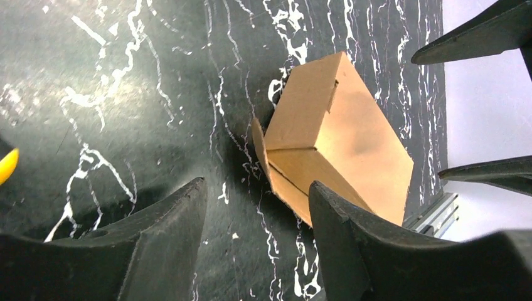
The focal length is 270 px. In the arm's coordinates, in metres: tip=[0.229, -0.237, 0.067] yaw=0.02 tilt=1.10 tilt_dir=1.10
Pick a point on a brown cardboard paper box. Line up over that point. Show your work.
Brown cardboard paper box: at (329, 142)
Going straight down, the gripper lands at: (204, 180)
Offset right in the picture ≈ 0.066 m
Offset up in the picture ≈ 0.026 m
Picture right, in the arm's axes = (cos(yaw), sin(yaw)) = (cos(0.02), sin(0.02)) = (1.000, 0.020)
Picture up, in the arm's axes = (-sin(yaw), cos(yaw)) = (-0.020, 1.000)
Move = offset right · picture right + offset up · picture up = 0.066 · (1.000, 0.020) + 0.026 · (-0.020, 1.000) = (0.065, 0.027) m
Goal = tip + move = (0.229, -0.237) + (0.065, 0.027) = (0.294, -0.210) m
Distance to move = √(0.065² + 0.027²) = 0.070 m
Lined up already (within 0.02 m)? 0.070 ≥ 0.02, so no
